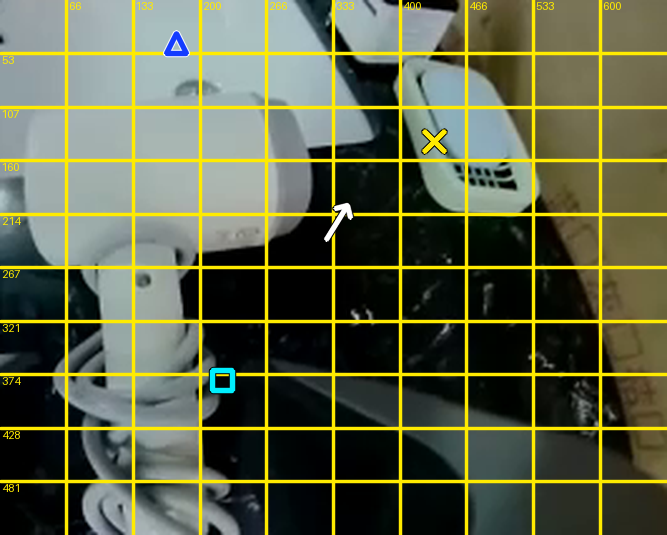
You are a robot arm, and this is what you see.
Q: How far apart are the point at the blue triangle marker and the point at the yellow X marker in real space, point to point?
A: around 19.3 cm
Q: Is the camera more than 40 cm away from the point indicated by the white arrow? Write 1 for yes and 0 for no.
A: 0
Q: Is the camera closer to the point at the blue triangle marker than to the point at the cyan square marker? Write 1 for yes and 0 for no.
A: 0
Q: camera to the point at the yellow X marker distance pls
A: around 23.9 cm
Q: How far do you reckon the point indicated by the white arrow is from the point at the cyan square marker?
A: around 11.4 cm
